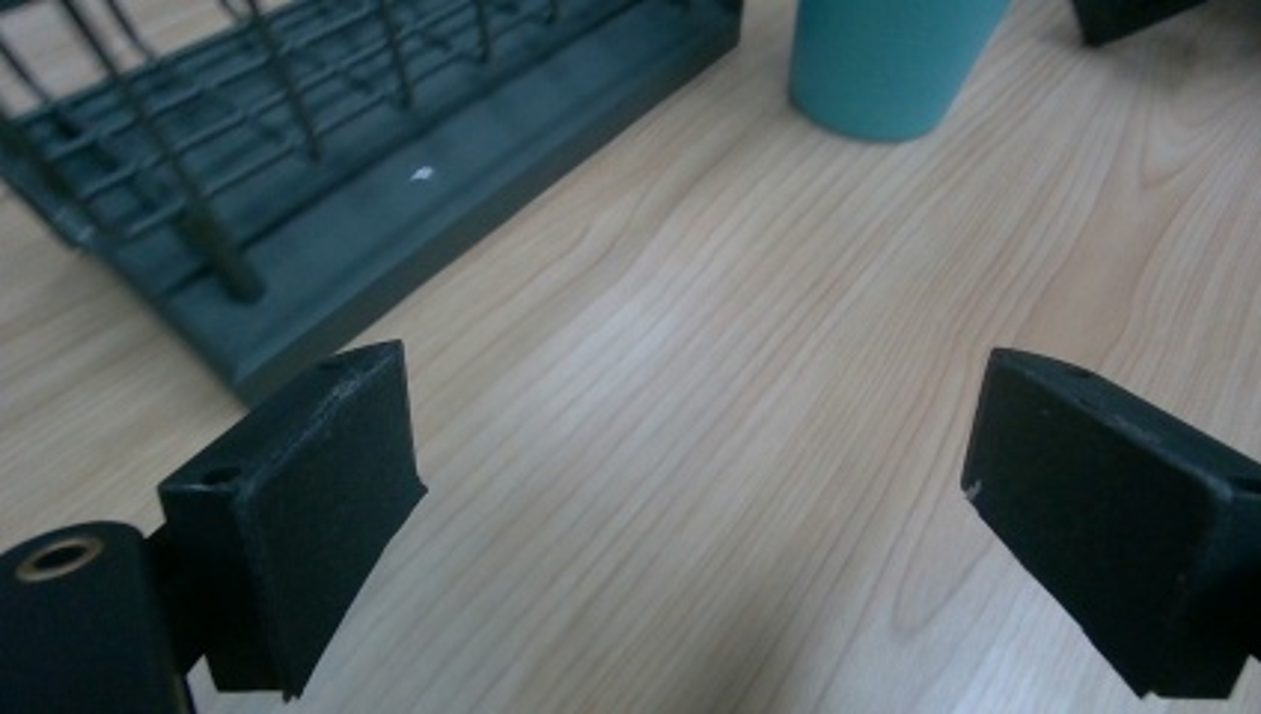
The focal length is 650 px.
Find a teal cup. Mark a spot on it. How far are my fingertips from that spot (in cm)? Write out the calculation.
Where the fingertips would meet: pixel (685, 400), depth ≈ 11.4 cm
Teal cup: pixel (887, 60), depth ≈ 20.2 cm
Ahead = object depth − fingertip depth = 20.2 − 11.4 = 8.8 cm
Right of the fingertips ≈ 7.1 cm
Down from the fingertips ≈ -10.1 cm
Distance = √(ahead² + right² + down²) = √(8.8² + 7.1² + (-10.1)²) = 15.2 cm
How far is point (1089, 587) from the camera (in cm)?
7.5
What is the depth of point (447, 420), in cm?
16.1
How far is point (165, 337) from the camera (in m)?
0.17
